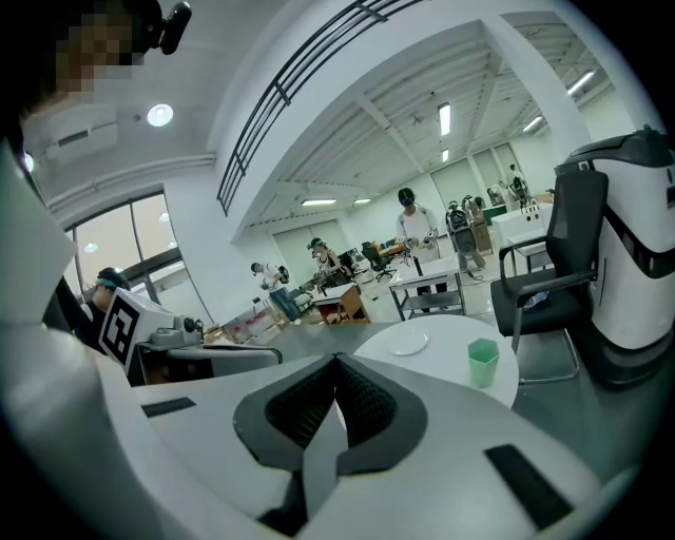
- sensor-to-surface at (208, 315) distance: 10 feet.
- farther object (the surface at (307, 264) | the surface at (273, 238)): The surface at (307, 264).
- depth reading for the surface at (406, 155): 11 feet.
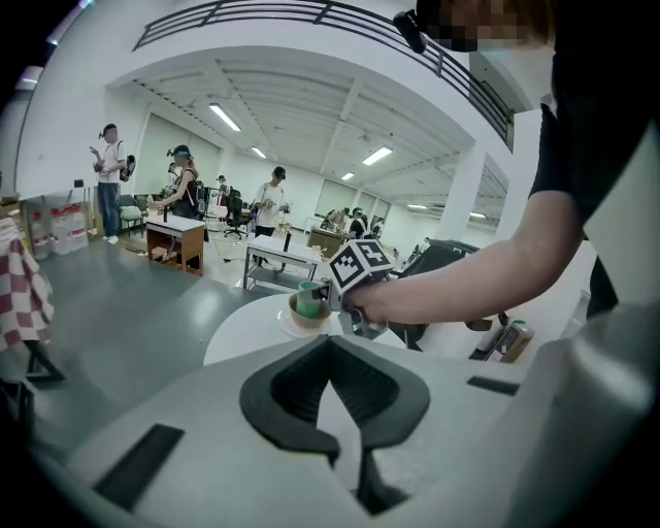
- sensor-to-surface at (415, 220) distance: 16 feet.
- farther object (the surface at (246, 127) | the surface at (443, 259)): The surface at (246, 127).
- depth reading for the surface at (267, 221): 7 feet.
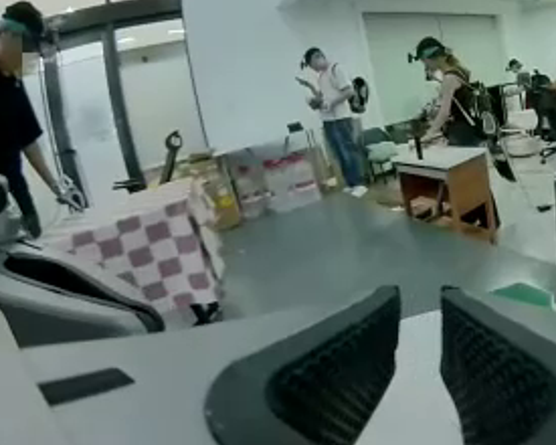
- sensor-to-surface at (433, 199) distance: 7 feet.
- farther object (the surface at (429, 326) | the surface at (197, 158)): The surface at (197, 158).
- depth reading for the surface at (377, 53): 13 feet.
